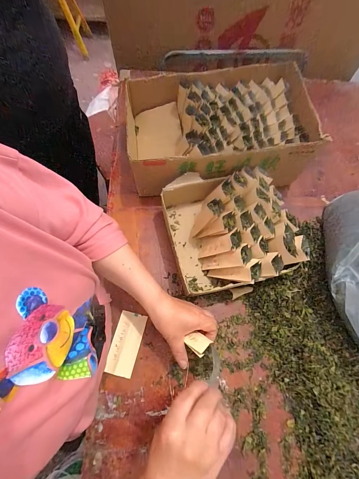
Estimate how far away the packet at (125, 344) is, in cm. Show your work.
Endpoints: (134, 312), (115, 376)
Actual span ~ 12.6 cm
Span in pixels = sqrt((134 - 115)**2 + (376 - 312)**2) = 67 px
Focal length ~ 220 px
Distance from the camera = focal length * actual span / span in pixels = 220 * 12.6 / 67 = 41.4 cm
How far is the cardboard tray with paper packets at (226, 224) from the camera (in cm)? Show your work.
Endpoints: (170, 240), (306, 241)
Actual span ~ 28.2 cm
Span in pixels = sqrt((306 - 170)**2 + (241 - 240)**2) = 136 px
Distance from the camera = focal length * actual span / span in pixels = 220 * 28.2 / 136 = 45.6 cm
